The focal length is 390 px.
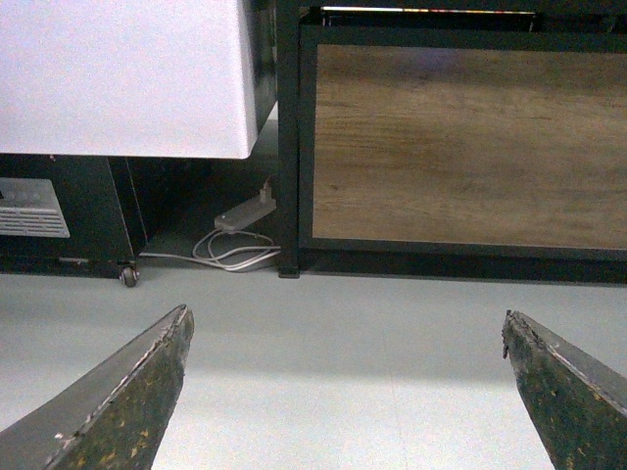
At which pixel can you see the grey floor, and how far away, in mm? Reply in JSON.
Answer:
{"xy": [342, 391], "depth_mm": 715}

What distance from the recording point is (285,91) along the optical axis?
0.72 metres

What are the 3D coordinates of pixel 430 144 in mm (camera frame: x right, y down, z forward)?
(233, -187, 771)

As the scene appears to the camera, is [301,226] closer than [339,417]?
No

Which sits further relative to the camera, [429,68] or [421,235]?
[421,235]

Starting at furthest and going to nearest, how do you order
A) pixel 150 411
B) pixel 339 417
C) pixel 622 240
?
1. pixel 622 240
2. pixel 339 417
3. pixel 150 411

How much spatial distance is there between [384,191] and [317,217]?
15.7 cm

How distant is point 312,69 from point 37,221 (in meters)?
0.70

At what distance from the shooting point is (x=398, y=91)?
72.1 cm

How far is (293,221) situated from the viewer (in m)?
0.88

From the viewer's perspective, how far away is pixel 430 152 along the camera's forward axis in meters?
0.78

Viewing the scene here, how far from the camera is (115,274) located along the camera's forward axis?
93.0 centimetres

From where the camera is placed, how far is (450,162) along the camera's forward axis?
31.00 inches

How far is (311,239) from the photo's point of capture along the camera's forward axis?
0.91 m

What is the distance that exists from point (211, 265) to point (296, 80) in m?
0.50

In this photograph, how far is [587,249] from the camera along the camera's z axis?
0.88 meters

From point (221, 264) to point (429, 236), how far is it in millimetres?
502

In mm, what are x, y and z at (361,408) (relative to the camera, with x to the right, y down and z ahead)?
(87, 301, 689)
